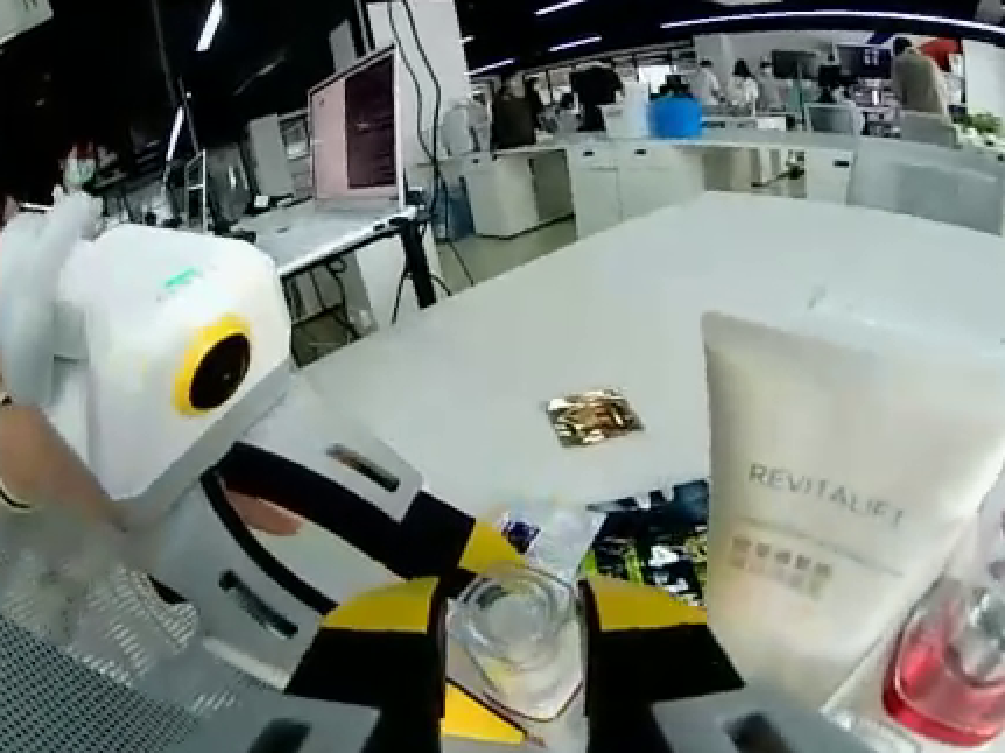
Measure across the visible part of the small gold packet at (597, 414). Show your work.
Physical span ≈ 6.4 cm
Edges: (552, 428), (628, 405)
Span in the image = √((628 − 552)² + (428 − 405)²) = 79 px
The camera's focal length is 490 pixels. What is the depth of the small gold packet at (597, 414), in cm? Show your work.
Depth = focal length × physical span / span in the image = 490 × 6.4 / 79 = 39.7 cm
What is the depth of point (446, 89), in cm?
395.9
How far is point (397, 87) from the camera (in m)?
0.558
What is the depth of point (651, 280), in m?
0.612
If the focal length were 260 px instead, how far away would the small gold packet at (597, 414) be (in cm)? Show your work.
Depth = focal length × physical span / span in the image = 260 × 6.4 / 79 = 21.1 cm
